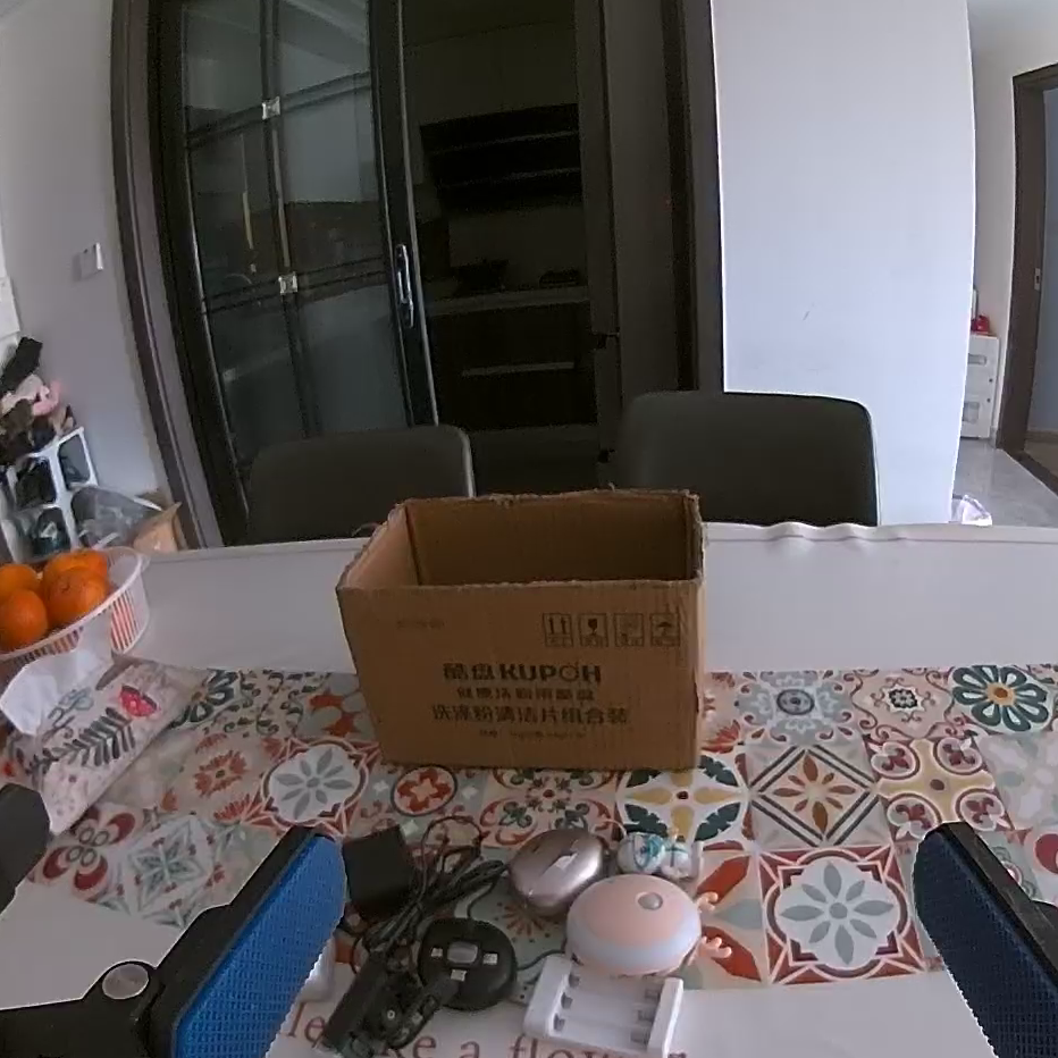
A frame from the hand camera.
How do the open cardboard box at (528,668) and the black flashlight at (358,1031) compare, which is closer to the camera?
black flashlight
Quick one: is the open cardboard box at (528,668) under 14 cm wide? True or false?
False
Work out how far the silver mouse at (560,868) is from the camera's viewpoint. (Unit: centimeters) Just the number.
38.0
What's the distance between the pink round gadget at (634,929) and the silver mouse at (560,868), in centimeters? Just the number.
6.3
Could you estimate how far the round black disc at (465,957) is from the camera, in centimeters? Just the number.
33.3
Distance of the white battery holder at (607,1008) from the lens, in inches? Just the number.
12.9
